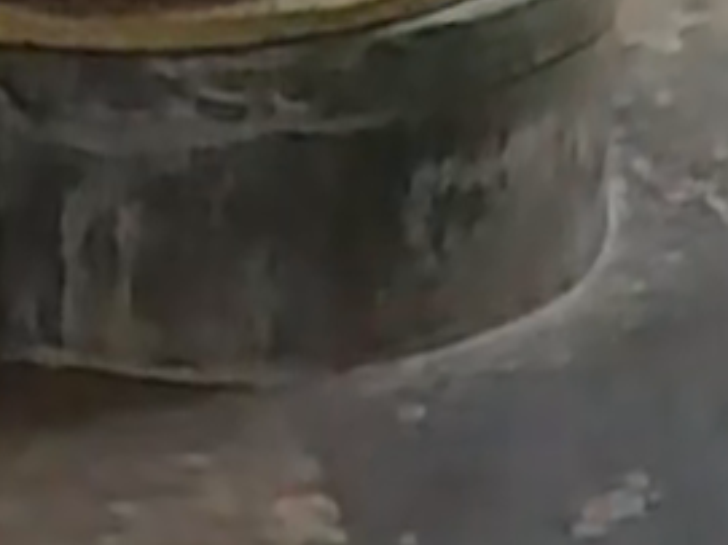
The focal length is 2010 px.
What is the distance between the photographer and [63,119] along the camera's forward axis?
6.550ft

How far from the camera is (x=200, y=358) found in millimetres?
2126

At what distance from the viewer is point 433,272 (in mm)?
2150

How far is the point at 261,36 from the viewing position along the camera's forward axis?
200.4 cm

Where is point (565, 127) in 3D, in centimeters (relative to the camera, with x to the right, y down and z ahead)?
(21.1, -15.4, 215.0)

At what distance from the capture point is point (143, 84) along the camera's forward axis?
198.9cm

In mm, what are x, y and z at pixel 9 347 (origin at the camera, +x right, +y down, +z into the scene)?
(-382, 82, 2145)

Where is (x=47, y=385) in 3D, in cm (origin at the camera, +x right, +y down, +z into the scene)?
(-34.4, 12.3, 216.3)

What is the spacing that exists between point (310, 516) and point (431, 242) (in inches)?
13.78

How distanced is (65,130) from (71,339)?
0.250 metres

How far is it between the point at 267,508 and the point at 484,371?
38.8cm

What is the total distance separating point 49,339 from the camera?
2139 mm

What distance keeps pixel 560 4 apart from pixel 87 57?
55.6 cm

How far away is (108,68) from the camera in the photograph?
197.1 cm

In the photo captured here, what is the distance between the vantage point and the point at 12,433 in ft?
6.826

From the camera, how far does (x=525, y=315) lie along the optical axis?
225.2 cm
